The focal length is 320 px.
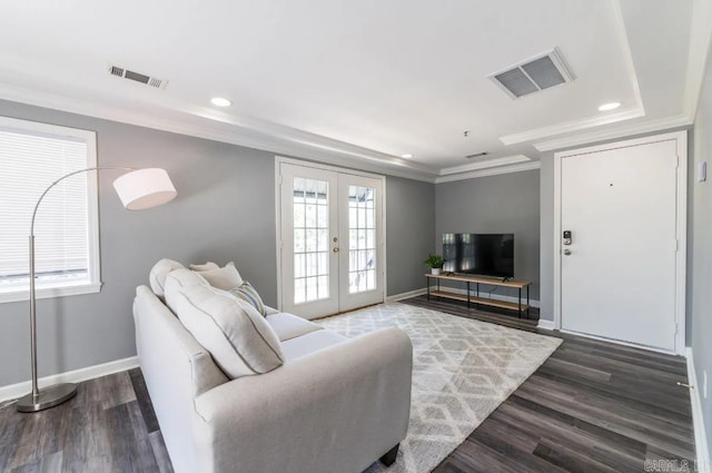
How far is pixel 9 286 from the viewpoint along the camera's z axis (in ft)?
7.80

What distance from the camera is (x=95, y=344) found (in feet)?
8.77

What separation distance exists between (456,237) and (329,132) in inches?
111

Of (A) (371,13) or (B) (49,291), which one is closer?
(A) (371,13)

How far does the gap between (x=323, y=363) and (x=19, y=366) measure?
267cm

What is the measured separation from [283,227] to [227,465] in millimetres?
3092

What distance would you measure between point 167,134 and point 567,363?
4301mm

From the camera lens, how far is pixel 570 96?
8.69 ft

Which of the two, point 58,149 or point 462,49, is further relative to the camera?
point 58,149

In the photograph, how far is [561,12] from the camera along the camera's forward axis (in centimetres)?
164

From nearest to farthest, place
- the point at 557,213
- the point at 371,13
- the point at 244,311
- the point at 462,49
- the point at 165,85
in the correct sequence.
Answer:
the point at 244,311 → the point at 371,13 → the point at 462,49 → the point at 165,85 → the point at 557,213

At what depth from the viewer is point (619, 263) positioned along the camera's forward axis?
11.0ft

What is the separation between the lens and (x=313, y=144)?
382 centimetres

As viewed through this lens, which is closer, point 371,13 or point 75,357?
point 371,13

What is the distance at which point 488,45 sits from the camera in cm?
192

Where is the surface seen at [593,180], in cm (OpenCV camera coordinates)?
(262, -61, 350)

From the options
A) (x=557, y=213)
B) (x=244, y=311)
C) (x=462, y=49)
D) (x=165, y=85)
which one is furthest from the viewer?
(x=557, y=213)

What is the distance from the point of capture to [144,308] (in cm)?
207

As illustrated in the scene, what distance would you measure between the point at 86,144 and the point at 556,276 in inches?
194

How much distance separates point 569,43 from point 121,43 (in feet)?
8.85

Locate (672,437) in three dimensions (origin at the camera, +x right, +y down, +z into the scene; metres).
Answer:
(1.86, 1.18, 1.86)

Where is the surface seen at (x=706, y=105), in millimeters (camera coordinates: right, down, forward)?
(2036, -761, 1838)

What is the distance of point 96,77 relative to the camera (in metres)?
2.30
